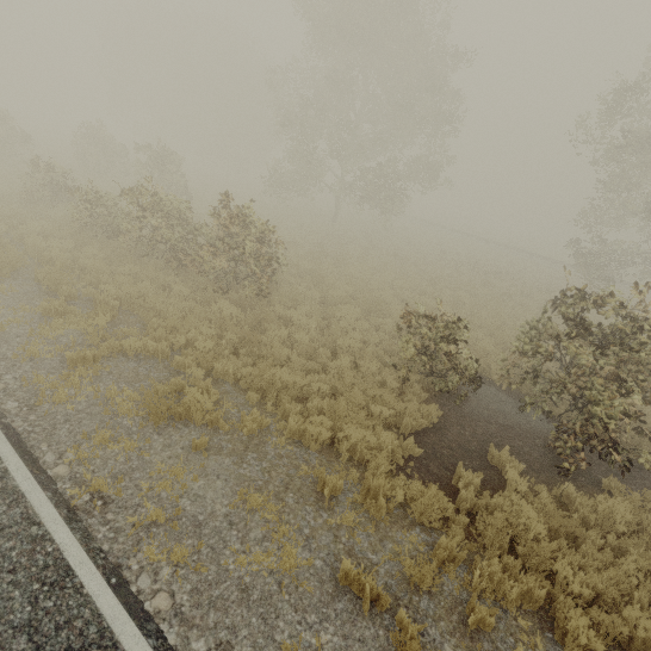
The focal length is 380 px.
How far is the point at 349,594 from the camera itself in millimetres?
4691

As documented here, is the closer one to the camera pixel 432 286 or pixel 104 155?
pixel 432 286

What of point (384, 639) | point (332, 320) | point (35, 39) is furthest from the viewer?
point (35, 39)

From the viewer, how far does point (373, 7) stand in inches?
876

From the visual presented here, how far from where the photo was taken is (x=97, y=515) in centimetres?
477

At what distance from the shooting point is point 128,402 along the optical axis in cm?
647

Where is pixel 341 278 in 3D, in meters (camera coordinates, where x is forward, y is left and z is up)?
(16.25, -0.68, 2.05)

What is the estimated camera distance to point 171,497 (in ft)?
17.0

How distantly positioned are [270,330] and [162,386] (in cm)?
378

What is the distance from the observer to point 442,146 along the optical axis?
27.8 m

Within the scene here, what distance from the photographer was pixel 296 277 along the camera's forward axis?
15.2m

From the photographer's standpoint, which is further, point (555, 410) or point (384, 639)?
point (555, 410)

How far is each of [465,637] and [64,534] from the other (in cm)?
470

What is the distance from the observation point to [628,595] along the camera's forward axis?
5.62 metres

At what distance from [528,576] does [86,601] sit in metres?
5.13

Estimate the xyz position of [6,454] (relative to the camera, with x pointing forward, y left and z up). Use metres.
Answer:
(5.06, 4.21, -1.70)

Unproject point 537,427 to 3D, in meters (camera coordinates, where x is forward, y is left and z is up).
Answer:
(9.63, -5.23, -2.50)

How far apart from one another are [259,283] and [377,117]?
20658 mm

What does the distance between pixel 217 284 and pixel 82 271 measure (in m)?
3.94

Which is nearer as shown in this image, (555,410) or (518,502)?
(518,502)

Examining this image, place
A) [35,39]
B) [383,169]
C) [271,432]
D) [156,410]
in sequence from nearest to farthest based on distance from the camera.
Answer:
1. [156,410]
2. [271,432]
3. [383,169]
4. [35,39]
